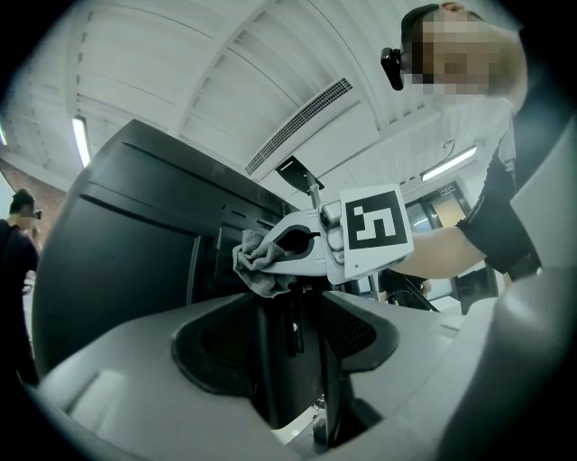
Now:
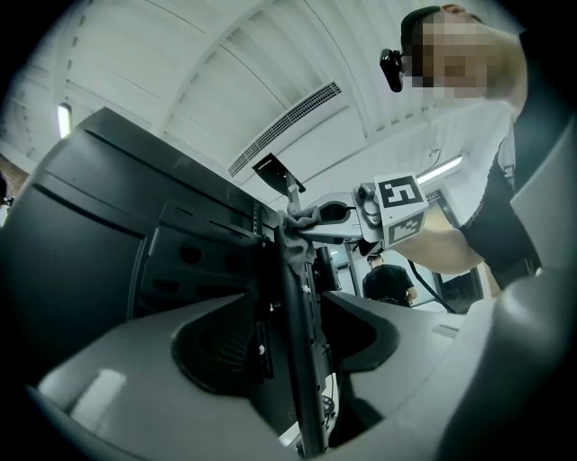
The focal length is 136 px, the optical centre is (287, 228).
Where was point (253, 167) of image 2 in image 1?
[276, 169]
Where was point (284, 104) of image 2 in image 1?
[297, 103]
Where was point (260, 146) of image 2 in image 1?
[275, 144]
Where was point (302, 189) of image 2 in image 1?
[321, 187]
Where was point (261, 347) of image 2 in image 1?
[294, 324]
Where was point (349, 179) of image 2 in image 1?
[363, 173]
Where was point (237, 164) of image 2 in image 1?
[254, 163]
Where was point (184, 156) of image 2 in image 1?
[215, 162]
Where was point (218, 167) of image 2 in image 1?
[237, 167]
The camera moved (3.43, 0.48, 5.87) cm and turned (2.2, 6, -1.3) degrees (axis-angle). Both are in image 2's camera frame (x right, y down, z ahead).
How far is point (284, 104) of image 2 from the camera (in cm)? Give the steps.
Match in image 1: (297, 103)
Lens distortion: too large to triangulate
Depth by eye ≈ 106.3 cm
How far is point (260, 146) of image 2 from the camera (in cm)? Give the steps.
Match in image 1: (275, 144)
Lens distortion: too large to triangulate
Depth by eye ≈ 119.6 cm
